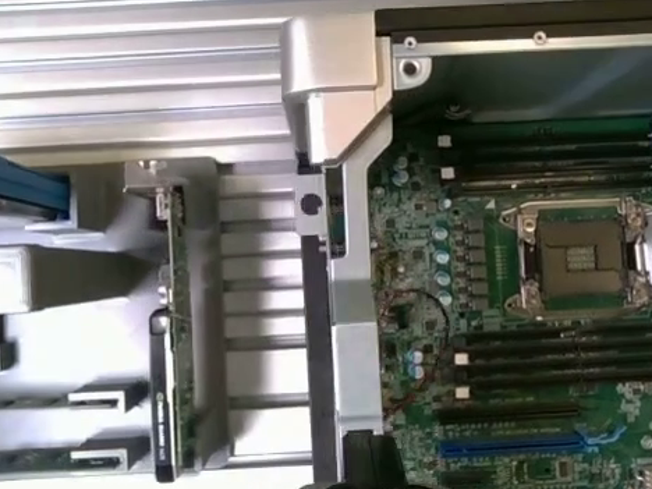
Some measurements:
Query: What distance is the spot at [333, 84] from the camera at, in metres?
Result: 0.210 metres
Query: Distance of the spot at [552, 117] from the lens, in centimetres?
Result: 35.8 centimetres
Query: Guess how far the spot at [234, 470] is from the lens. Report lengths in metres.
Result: 0.365 metres
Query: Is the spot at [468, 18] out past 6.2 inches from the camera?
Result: Yes
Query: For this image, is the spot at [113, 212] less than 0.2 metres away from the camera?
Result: No
